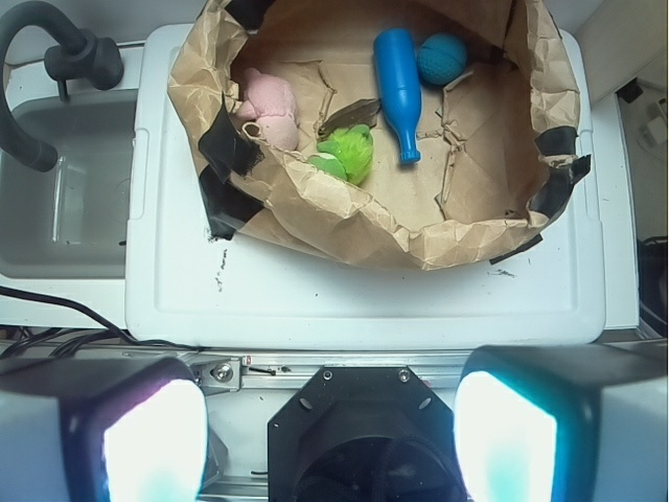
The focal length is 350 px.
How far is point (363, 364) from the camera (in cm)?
28.2
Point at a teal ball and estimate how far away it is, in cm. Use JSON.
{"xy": [441, 59], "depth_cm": 26.7}
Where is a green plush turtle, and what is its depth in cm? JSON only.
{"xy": [350, 151], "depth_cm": 25.8}
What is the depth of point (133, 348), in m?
0.290
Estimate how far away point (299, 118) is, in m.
0.298
